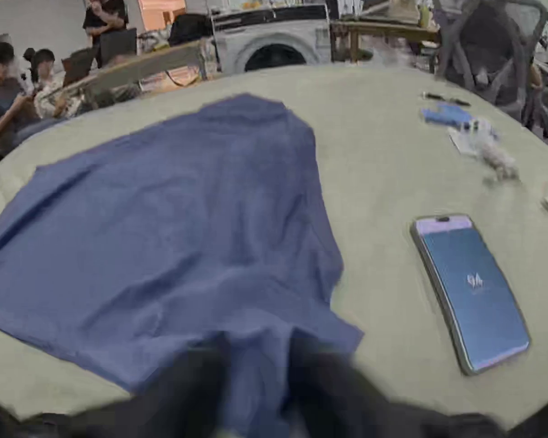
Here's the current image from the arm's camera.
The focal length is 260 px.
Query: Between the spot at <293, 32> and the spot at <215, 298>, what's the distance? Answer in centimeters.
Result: 135.7
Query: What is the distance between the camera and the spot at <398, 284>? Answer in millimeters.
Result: 192
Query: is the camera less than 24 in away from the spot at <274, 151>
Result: yes
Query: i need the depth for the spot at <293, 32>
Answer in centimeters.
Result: 108.7
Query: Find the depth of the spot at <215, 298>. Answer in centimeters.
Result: 18.7
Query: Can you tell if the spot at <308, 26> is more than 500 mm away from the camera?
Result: yes
